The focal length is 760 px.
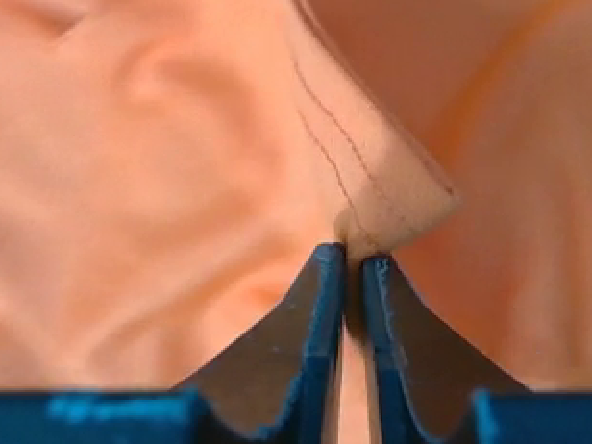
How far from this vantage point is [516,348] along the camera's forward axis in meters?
0.21

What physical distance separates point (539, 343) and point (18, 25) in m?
0.20

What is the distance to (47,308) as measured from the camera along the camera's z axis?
0.29 meters

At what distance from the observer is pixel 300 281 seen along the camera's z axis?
12.3 centimetres

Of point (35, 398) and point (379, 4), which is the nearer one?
point (35, 398)

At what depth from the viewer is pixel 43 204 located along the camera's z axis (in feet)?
0.91

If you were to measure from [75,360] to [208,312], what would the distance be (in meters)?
0.06

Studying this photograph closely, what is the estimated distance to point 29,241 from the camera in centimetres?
28.5

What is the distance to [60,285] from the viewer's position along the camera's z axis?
28.3 cm

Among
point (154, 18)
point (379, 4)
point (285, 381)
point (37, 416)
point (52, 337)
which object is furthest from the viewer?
point (52, 337)

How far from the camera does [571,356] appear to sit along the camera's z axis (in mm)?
209

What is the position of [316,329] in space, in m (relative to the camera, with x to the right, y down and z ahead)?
(0.003, 0.014, 0.100)

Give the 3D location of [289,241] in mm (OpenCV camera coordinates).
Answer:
(-2, 6, 237)

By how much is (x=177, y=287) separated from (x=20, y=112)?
0.08m

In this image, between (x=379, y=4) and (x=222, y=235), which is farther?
(x=222, y=235)

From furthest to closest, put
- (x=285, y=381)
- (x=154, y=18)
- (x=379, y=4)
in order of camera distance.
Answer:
1. (x=154, y=18)
2. (x=379, y=4)
3. (x=285, y=381)

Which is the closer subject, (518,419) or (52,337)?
(518,419)

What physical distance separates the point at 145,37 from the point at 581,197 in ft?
0.46

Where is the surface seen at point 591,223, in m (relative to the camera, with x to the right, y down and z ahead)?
(0.080, 0.001, 0.197)

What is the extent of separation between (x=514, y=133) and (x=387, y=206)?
7.4cm

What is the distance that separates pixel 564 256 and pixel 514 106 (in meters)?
0.04

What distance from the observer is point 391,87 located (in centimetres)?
21.2

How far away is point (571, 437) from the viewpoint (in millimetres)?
39
